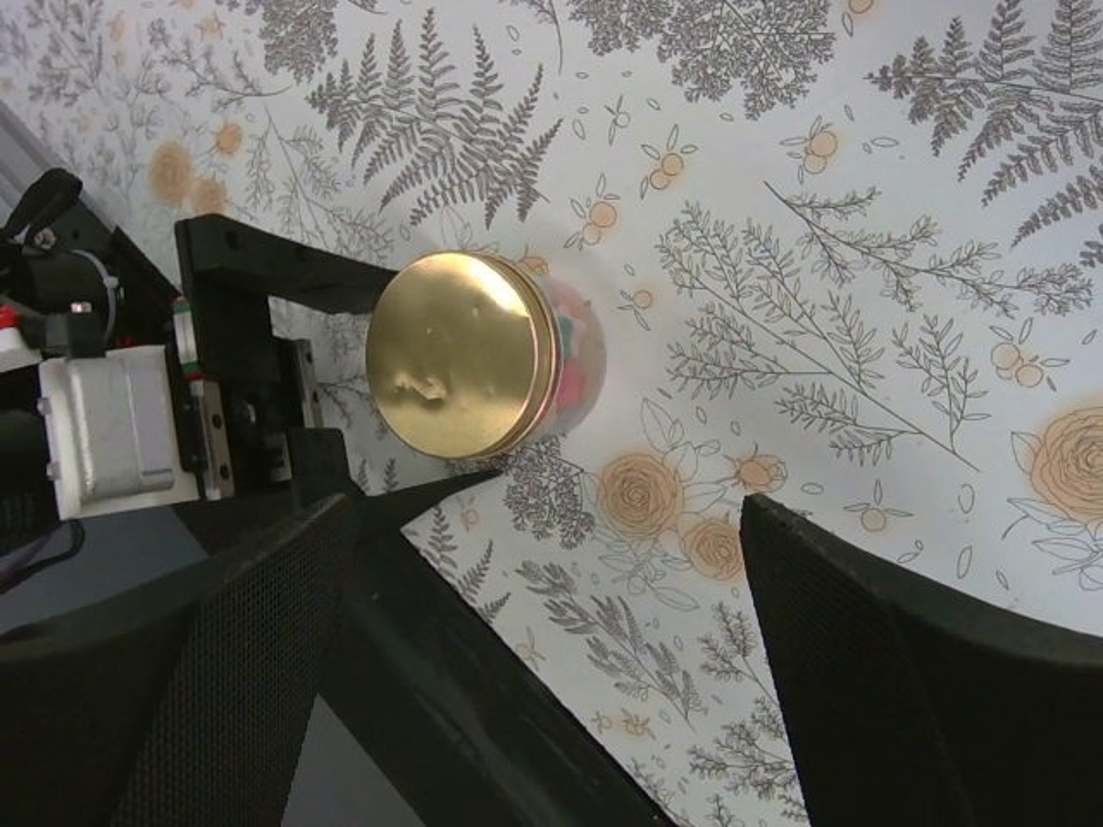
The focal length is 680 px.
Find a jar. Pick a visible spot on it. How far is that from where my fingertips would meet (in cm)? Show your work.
Where the fingertips would meet: at (545, 508), depth ≈ 14.9 cm
Jar: at (485, 357), depth ≈ 25.7 cm
Forward = object depth - fingertip depth = 25.7 - 14.9 = 10.8 cm
Right of the fingertips ≈ -2.4 cm
Down from the fingertips ≈ -4.3 cm
Distance = √(forward² + right² + down²) = √(10.8² + (-2.4)² + (-4.3)²) = 11.9 cm
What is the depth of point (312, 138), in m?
0.373
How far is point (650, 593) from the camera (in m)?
0.311
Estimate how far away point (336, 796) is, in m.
0.408
